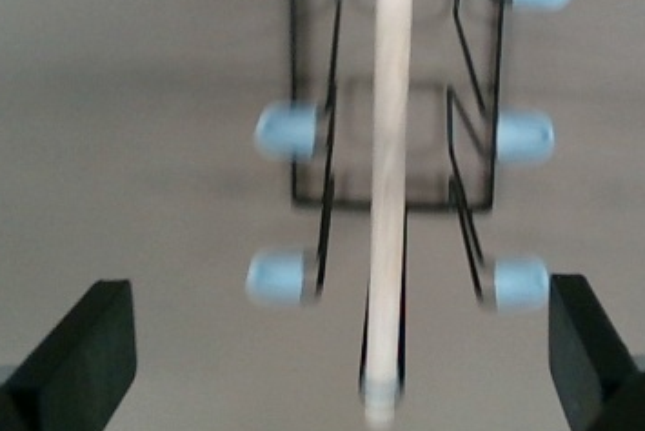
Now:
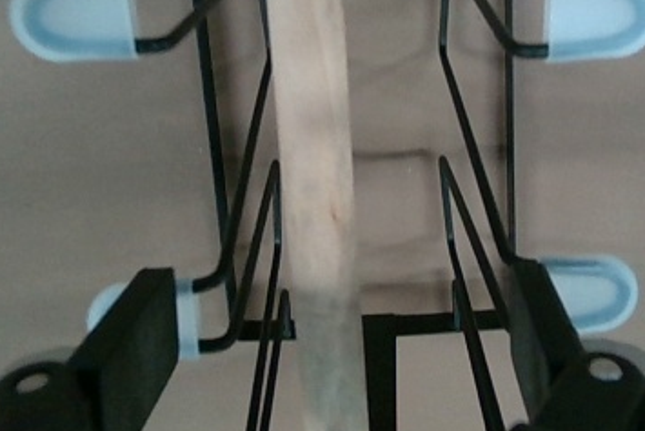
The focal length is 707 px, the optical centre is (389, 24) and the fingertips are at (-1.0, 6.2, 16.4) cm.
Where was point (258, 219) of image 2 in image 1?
[329, 125]
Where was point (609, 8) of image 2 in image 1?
out of view
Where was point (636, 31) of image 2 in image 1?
out of view
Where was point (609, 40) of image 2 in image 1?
out of view
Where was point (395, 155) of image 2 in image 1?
[418, 86]
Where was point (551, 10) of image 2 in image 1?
out of view
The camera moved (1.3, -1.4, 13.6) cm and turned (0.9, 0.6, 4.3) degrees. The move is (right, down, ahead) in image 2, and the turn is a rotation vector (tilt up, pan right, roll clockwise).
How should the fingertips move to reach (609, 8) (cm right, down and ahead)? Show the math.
Same point in image 1: out of view, so can't triangulate
Estimated depth ≈ 14.6 cm
Right of the camera = (x − centre x) × depth / focal length = (609 − 389) × 14.6 / 707 = 4.5 cm
Down from the camera = (y − centre y) × depth / focal length = (8 − 24) × 14.6 / 707 = -0.3 cm
From the fingertips = (right, down, depth) − fingertips = (4.5, -0.3, 14.6) − (-1.0, 6.2, 16.4) = (5.5, -6.5, -1.8) cm
Between the fingers? no
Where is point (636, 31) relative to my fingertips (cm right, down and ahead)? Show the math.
Same point in image 1: out of view, so can't triangulate
Estimated depth ≈ 14.6 cm
Right of the camera = (x − centre x) × depth / focal length = (636 − 389) × 14.6 / 707 = 5.1 cm
Down from the camera = (y − centre y) × depth / focal length = (31 − 24) × 14.6 / 707 = 0.1 cm
From the fingertips = (right, down, depth) − fingertips = (5.1, 0.1, 14.6) − (-1.0, 6.2, 16.4) = (6.1, -6.1, -1.8) cm
Between the fingers? no
